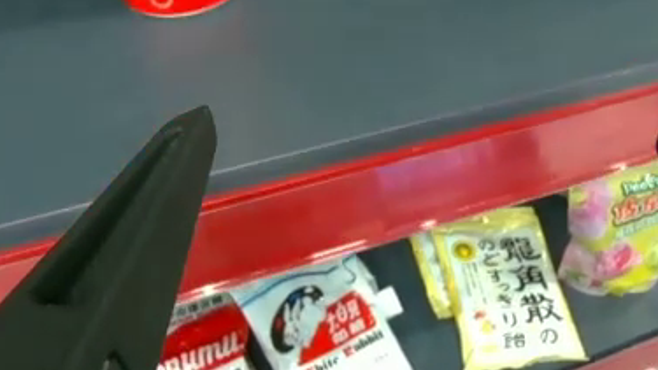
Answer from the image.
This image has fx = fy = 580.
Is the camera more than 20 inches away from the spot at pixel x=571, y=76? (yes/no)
no
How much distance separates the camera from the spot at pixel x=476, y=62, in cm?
The spot at pixel x=476, y=62 sits about 26.7 centimeters away.
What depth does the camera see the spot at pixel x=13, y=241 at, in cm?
About 22.8 centimeters.
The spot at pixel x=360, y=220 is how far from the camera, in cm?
The spot at pixel x=360, y=220 sits about 24.2 centimeters away.
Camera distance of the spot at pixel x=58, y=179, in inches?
The spot at pixel x=58, y=179 sits about 9.5 inches away.
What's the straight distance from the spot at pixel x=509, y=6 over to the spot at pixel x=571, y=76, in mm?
I'd say 65 millimeters.
